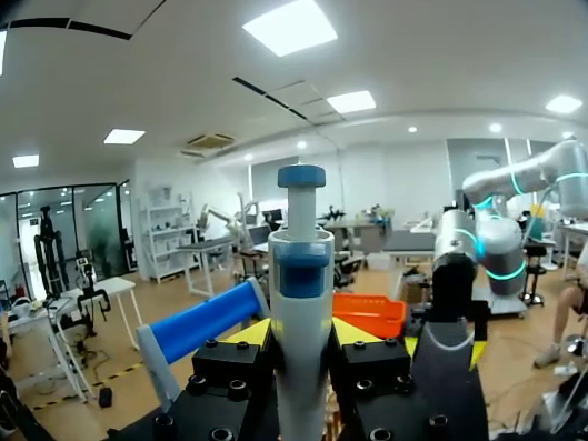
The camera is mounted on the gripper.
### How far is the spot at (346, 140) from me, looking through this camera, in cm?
Depth: 484.5 cm.

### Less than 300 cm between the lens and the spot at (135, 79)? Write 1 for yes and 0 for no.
1

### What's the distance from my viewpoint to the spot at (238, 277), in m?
Close to 3.353 m.

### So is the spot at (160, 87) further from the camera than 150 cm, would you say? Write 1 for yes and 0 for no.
1

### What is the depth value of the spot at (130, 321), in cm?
225.0 cm, roughly.

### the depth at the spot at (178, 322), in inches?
Around 12.9 in.

